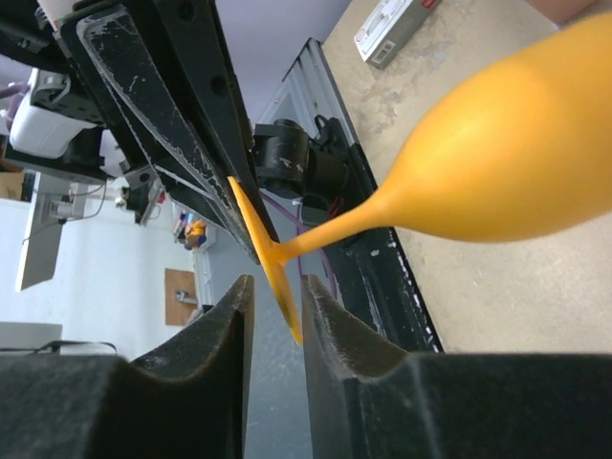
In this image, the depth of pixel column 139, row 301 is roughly 107.9 in.
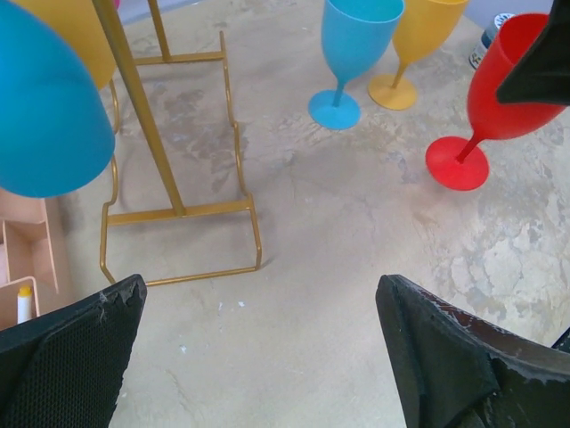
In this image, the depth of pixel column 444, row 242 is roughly 18.0 in.
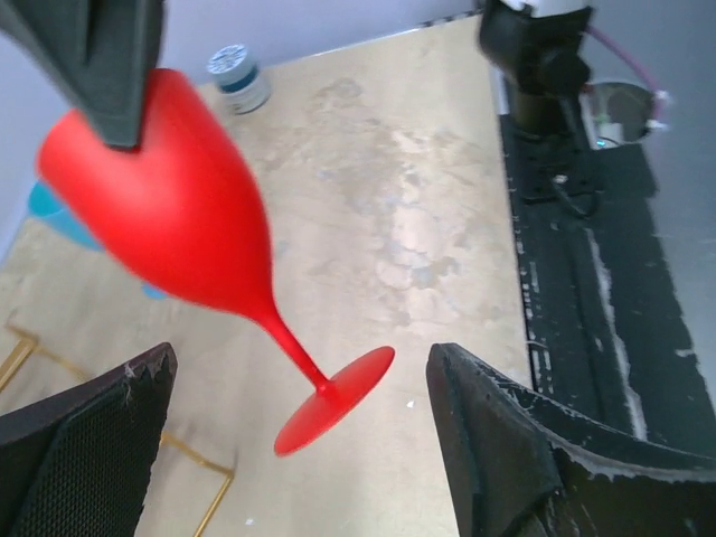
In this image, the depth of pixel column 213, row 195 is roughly 7.9 in.
